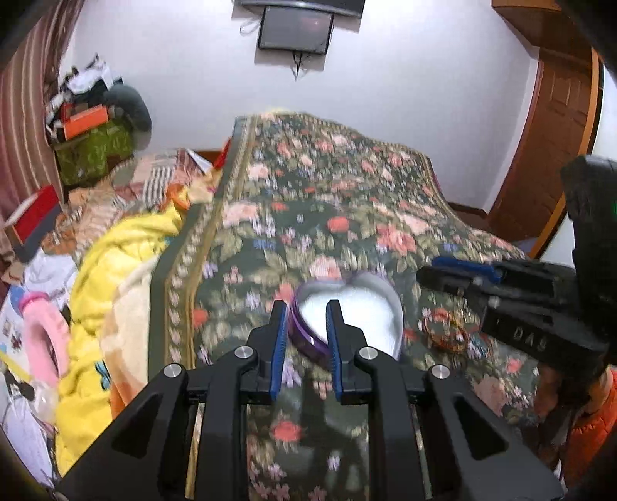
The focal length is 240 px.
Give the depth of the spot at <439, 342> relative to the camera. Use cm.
20.0

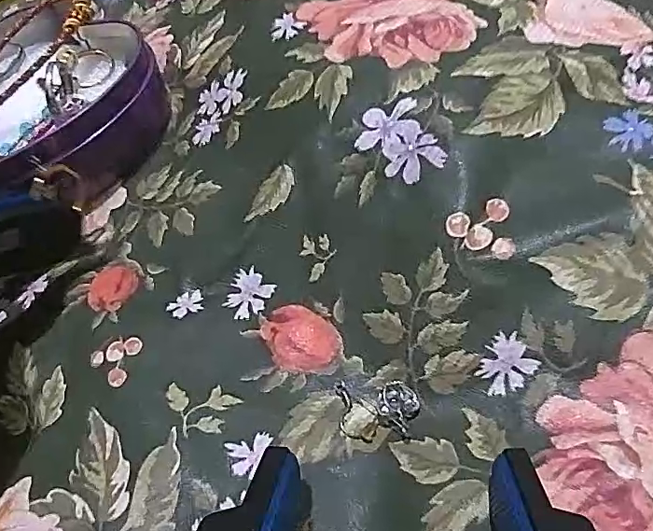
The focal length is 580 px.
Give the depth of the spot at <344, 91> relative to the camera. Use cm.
16.9

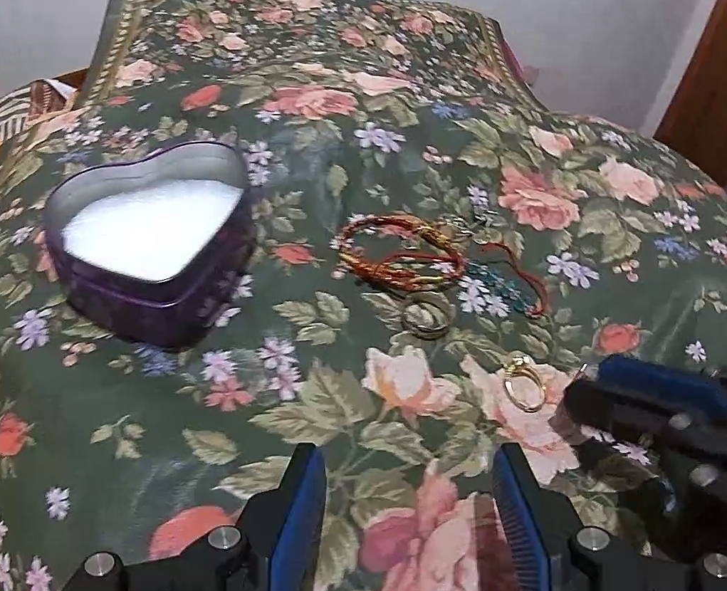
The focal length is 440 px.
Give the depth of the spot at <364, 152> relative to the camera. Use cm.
24.5

